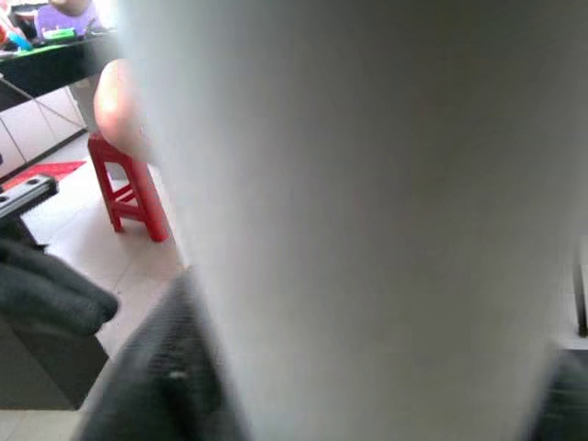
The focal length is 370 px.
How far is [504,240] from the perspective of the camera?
4.6 centimetres

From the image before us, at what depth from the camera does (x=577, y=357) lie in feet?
0.21

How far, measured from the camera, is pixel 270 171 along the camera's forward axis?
4.5 centimetres

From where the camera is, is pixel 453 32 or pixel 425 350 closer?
pixel 453 32

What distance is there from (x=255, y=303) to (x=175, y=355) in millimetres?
20

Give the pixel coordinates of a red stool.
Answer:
[128,188]

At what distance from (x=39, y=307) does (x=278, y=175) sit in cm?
19.8

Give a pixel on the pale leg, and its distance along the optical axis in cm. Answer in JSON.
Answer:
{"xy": [358, 221], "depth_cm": 4.7}

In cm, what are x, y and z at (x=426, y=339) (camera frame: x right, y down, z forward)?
(2.1, 1.8, 5.5)

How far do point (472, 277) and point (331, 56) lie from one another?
3.3cm

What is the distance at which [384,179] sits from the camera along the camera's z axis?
0.04 metres

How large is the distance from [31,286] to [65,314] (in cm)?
2.3

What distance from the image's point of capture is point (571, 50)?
0.04m

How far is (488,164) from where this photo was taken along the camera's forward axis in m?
0.04

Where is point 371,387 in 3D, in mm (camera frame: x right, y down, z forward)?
(14, 28, 62)

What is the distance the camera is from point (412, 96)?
0.128 feet

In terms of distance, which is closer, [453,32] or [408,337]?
[453,32]

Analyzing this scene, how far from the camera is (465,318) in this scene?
5.2 cm
